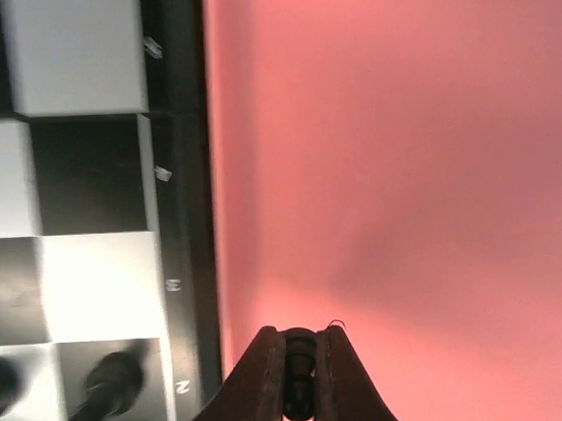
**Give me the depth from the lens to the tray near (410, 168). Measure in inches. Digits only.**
4.8

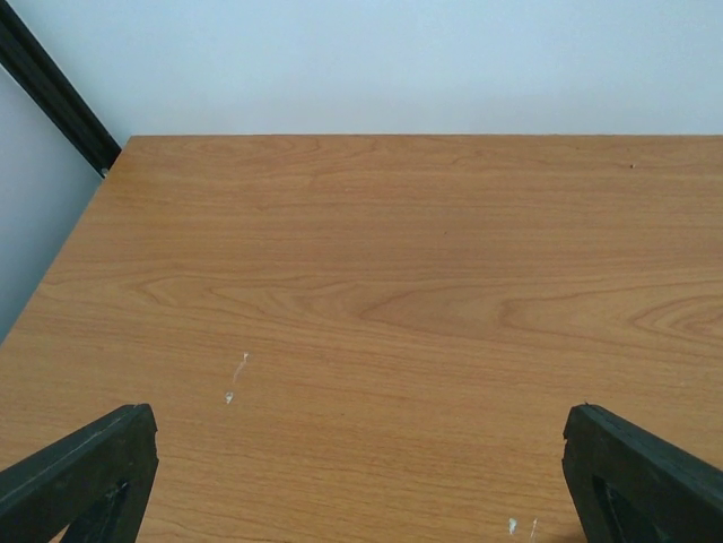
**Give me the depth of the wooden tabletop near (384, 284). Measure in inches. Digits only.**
14.1

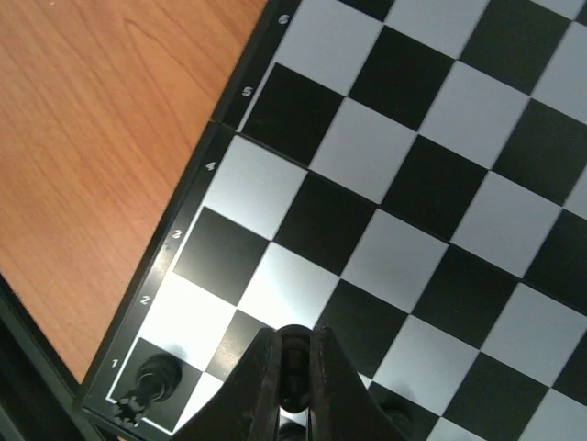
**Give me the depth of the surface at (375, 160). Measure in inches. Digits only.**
5.6

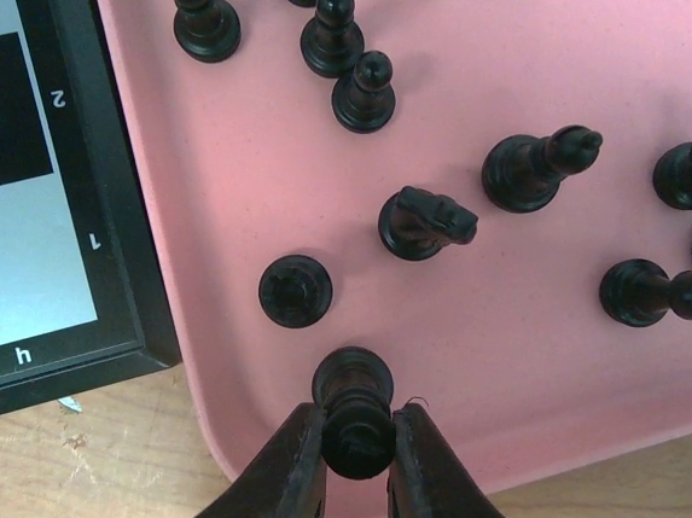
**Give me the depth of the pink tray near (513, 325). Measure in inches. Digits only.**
4.7

